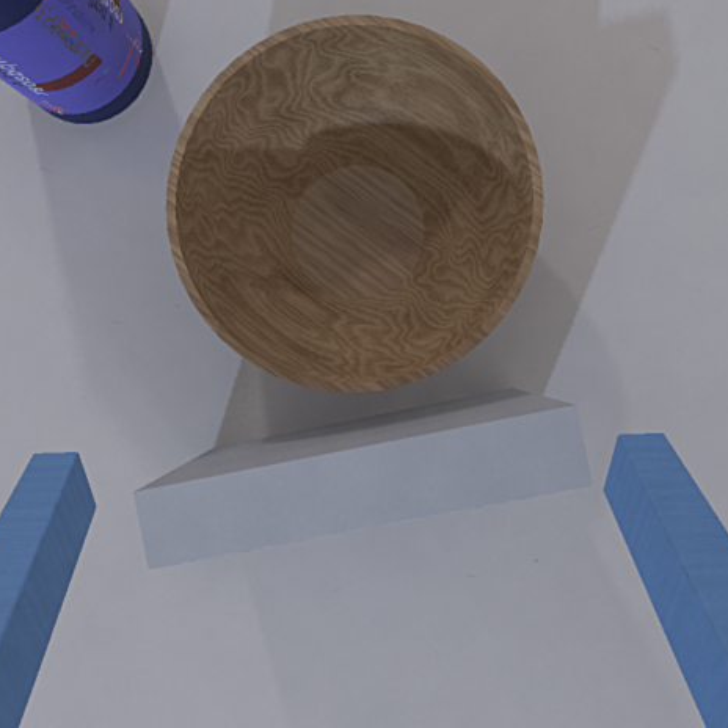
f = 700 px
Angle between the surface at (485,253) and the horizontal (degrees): 58
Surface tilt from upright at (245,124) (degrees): 27
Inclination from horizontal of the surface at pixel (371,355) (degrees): 59
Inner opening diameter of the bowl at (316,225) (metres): 0.139
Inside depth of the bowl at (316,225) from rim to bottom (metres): 0.064
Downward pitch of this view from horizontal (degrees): 88
